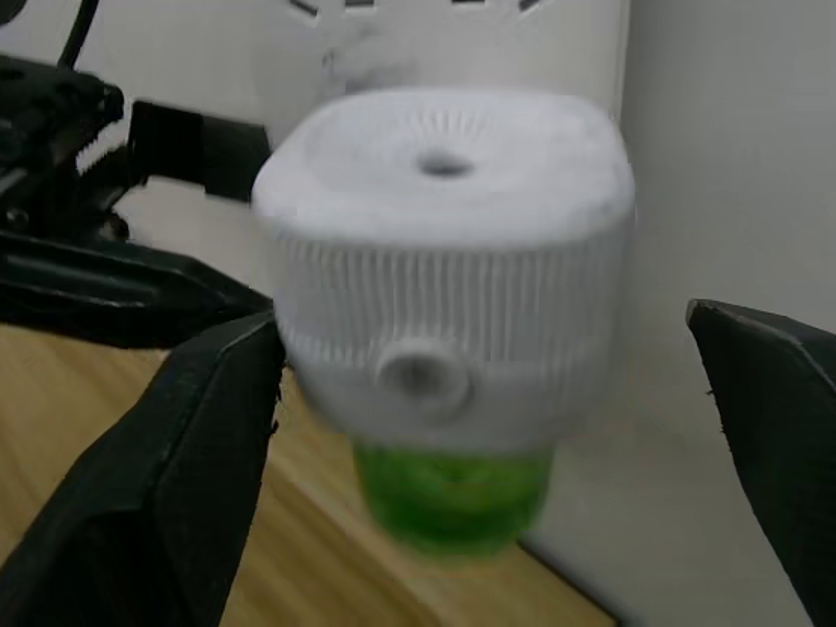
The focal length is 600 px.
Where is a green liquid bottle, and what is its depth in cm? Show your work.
Location: (444, 505)
Endpoints: (365, 497), (541, 505)
Apparent size = √((541 - 365)² + (505 - 497)²) = 176 px
Real size ≈ 3.4 cm
Distance from the camera = focal length · real size / apparent size = 600 · 3.4 / 176 = 11.6 cm
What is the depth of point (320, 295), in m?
0.076
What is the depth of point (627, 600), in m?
0.280
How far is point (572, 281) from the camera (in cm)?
7.5
